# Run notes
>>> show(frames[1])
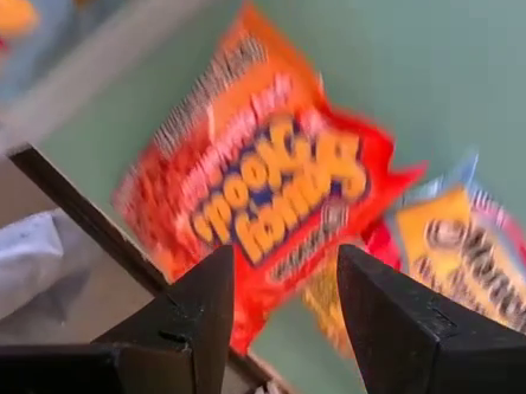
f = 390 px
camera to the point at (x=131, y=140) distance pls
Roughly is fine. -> 24 centimeters
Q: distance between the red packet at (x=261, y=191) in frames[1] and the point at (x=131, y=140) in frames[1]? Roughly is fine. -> 10 centimeters
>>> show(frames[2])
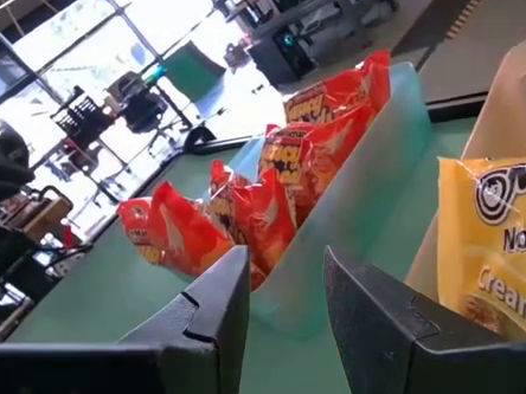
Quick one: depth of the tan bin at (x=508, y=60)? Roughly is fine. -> 26 centimeters
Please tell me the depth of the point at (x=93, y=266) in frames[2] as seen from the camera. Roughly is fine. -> 66 centimeters
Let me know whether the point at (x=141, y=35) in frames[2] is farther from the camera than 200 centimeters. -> Yes
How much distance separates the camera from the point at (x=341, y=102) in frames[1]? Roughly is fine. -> 21 centimeters
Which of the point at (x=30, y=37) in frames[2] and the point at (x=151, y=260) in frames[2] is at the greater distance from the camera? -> The point at (x=30, y=37) in frames[2]
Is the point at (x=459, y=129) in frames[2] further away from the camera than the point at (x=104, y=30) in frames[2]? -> No
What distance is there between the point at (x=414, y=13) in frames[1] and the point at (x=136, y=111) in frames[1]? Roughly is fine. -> 16 centimeters
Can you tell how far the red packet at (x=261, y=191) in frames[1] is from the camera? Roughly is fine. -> 19 centimeters
